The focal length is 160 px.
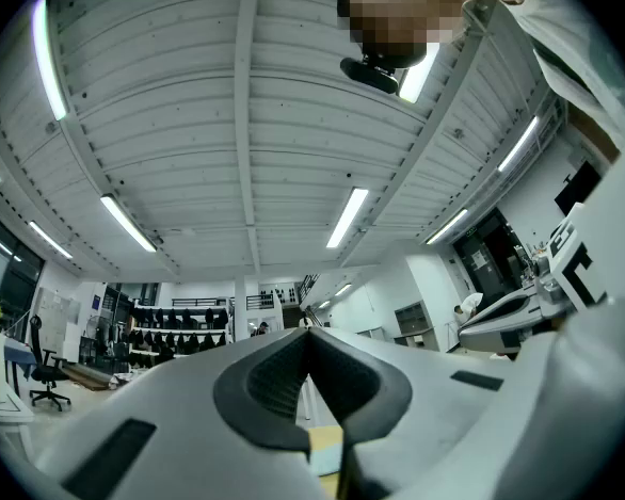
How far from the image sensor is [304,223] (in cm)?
275.5

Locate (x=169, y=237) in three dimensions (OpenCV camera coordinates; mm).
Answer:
(-2523, -225, 2272)

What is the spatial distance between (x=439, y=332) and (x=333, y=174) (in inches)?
152.13

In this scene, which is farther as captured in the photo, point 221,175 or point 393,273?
point 393,273

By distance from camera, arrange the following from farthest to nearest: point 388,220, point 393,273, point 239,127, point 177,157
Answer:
point 393,273 > point 388,220 > point 177,157 > point 239,127

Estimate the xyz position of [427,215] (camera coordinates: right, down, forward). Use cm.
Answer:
(266.7, -78.9, 329.0)

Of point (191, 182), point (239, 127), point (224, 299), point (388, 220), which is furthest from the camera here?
point (388, 220)

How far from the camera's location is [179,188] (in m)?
1.63

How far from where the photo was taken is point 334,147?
5.557 feet

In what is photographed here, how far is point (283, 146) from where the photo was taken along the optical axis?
1575mm

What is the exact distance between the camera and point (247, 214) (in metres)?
2.07

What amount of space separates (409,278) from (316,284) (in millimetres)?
3134

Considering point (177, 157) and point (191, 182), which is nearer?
point (177, 157)

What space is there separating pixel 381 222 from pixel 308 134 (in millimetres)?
2291

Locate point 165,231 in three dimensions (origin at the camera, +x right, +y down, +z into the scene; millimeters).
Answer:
(-2459, -305, 2136)

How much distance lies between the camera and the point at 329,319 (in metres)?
6.69

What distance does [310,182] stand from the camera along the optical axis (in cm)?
206.6

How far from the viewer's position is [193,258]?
2966 mm

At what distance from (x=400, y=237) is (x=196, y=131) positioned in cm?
437.4

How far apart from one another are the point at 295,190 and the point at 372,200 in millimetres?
1325

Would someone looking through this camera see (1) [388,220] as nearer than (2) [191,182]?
No

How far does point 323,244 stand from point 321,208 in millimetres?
1105

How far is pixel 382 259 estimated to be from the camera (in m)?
4.34
